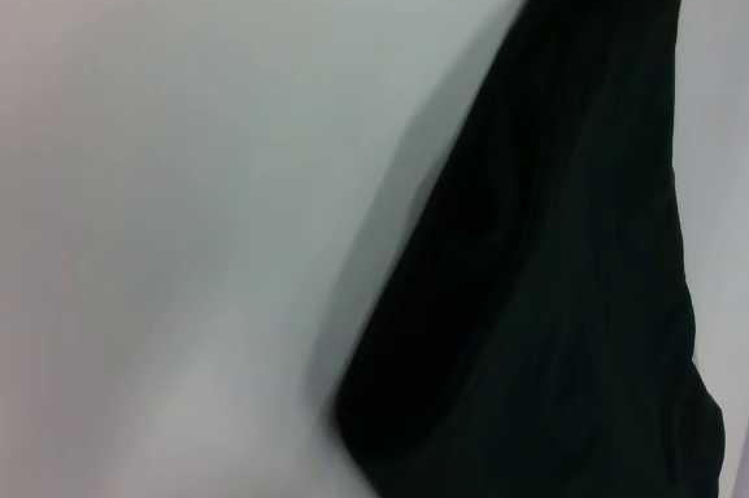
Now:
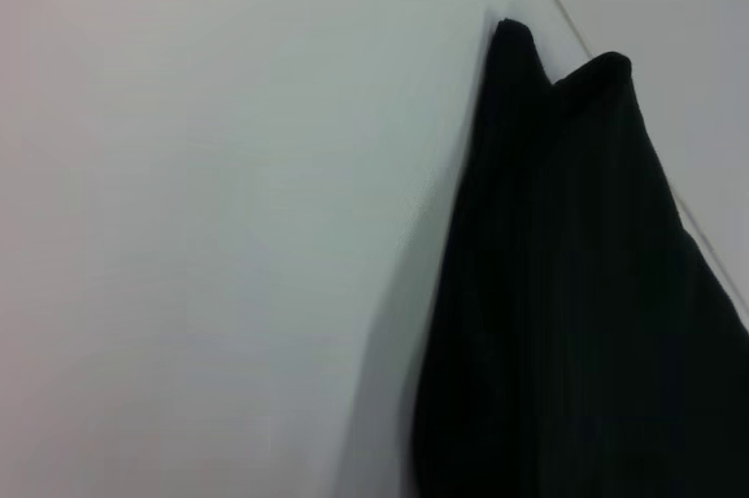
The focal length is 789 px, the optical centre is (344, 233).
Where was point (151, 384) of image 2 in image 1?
[230, 80]
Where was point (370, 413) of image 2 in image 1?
[389, 202]
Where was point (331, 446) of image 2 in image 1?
[353, 215]
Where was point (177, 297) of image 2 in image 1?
[268, 9]
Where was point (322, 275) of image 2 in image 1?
[384, 54]
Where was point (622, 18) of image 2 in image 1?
out of view
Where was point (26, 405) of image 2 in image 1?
[128, 42]
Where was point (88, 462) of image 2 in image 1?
[166, 124]
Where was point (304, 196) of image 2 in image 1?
out of view
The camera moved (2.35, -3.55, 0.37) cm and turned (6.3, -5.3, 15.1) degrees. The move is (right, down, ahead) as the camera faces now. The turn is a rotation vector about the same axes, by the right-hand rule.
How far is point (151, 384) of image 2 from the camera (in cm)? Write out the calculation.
Same point in image 1: (230, 80)
Lens distortion: small
Corrected for the turn = (230, 80) rotated by (-6.3, 5.3, -15.1) degrees = (280, 193)
Disparity in y = 193 - 384 = -191 px
Pixels from centre = 193 - 233 = -40 px
Depth = (focal length * move down - pixels from centre * move ahead) / disparity = (789 * (-3.55) - (-40) * 0.37) / (-191) = (-2800.95 - (-14.8)) / (-191) = -2786.15 / (-191) = 14.6 cm
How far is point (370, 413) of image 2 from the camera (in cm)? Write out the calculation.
Same point in image 1: (389, 202)
Lens distortion: small
Corrected for the turn = (389, 202) rotated by (-6.3, 5.3, -15.1) degrees = (464, 268)
Disparity in y = 268 - 413 = -145 px
Pixels from centre = 268 - 233 = 35 px
Depth = (focal length * move down - pixels from centre * move ahead) / disparity = (789 * (-3.55) - 35 * 0.37) / (-145) = (-2800.95 - 12.95) / (-145) = -2813.9 / (-145) = 19.4 cm
